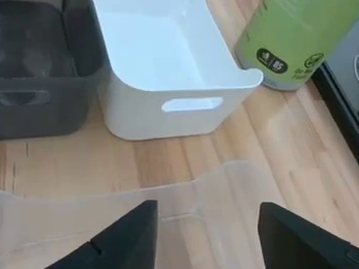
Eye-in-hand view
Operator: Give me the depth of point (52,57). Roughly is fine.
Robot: Approx. 14 inches
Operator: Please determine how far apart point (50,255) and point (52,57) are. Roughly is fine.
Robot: Approx. 8 inches
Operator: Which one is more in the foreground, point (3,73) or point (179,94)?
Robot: Point (179,94)
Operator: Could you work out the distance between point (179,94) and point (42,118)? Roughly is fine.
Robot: Approx. 4 inches
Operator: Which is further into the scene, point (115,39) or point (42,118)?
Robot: Point (115,39)
